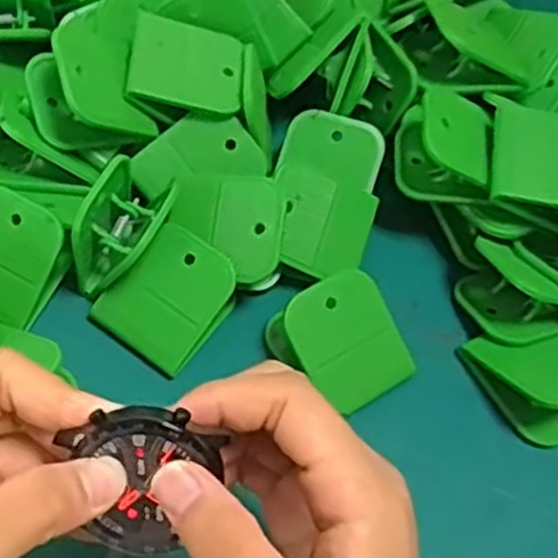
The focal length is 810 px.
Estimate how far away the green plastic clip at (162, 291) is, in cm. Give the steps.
Endpoints: (211, 245), (128, 347)
Actual size: about 5.7 cm
Size in the image = sqrt((211 - 128)^2 + (347 - 245)^2) = 132 px
Distance = focal length * actual size / size in the image = 810 * 5.7 / 132 = 35.0 cm
